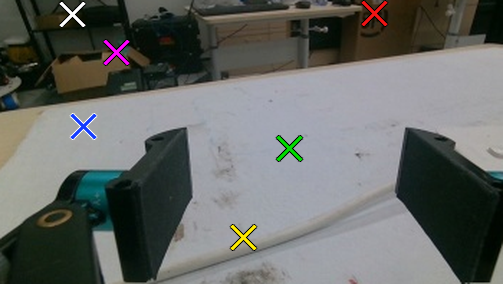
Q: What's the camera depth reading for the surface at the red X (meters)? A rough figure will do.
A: 2.5 metres
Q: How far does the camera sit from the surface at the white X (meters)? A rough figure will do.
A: 2.7 metres
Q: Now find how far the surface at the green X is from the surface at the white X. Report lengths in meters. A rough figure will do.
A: 3.0 metres
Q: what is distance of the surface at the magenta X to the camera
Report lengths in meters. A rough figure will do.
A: 2.5 metres
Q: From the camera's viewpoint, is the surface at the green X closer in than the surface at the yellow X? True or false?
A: false
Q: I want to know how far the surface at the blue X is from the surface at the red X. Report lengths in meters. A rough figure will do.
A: 2.7 metres
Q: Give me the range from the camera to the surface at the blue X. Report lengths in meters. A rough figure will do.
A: 0.4 metres
